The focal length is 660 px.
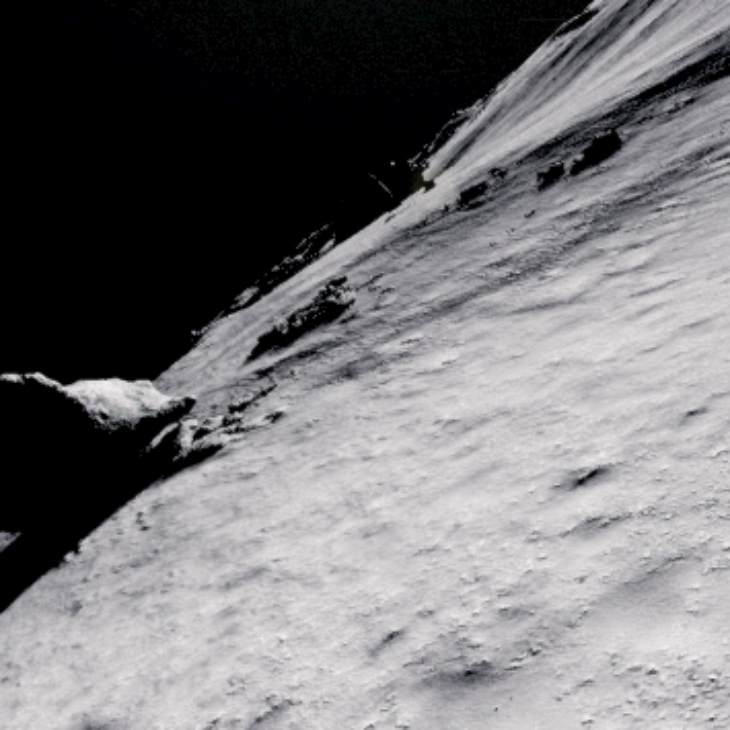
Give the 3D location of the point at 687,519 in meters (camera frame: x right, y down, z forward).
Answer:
(2.98, 1.41, 5.79)

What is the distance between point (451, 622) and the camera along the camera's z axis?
21.7 ft

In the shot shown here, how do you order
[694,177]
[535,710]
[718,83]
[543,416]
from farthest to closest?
1. [718,83]
2. [694,177]
3. [543,416]
4. [535,710]

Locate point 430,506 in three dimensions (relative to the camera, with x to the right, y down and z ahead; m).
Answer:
(0.98, 1.97, 9.38)

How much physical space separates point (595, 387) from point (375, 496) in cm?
400

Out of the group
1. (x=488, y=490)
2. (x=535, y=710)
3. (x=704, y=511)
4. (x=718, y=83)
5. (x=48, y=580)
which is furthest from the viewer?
(x=718, y=83)

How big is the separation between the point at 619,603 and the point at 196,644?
21.1 ft

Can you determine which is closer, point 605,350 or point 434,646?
point 434,646

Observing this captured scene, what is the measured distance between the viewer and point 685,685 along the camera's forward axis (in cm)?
424

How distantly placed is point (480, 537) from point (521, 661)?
7.53ft

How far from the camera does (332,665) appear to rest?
7.19 metres

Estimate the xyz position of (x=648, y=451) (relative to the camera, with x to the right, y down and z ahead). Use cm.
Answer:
(327, 98, 725)

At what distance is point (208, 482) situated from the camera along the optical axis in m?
17.4

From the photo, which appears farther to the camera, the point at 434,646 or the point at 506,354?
the point at 506,354

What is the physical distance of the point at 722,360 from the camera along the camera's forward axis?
8.24m

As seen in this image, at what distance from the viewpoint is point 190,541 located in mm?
14314

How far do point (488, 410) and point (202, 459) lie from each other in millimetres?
10616

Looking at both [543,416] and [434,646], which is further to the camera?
[543,416]

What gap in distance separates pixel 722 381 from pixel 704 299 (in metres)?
3.68

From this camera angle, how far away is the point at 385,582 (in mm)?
8129

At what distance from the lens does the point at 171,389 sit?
3803 centimetres

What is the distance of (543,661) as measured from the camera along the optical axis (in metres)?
5.34

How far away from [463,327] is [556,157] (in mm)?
19911
